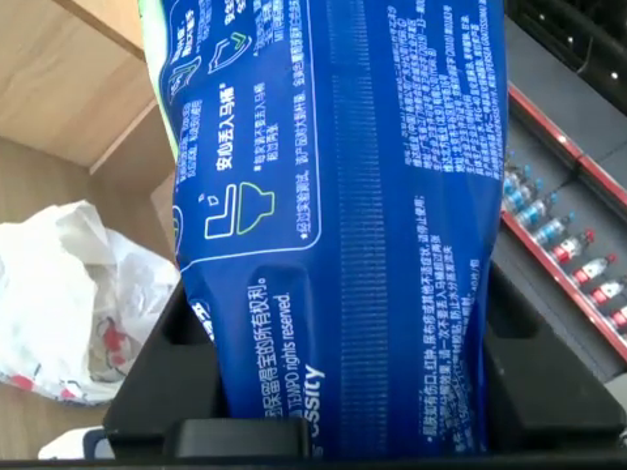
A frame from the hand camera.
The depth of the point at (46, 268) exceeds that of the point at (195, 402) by 14in.
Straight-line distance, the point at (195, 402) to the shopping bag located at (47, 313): 17in.
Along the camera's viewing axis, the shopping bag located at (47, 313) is 16in out.
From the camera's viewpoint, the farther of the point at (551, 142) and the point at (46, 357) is the point at (551, 142).
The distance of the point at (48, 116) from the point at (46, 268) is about 15in.
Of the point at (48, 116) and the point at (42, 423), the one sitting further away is the point at (48, 116).
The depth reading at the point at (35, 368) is 17in.
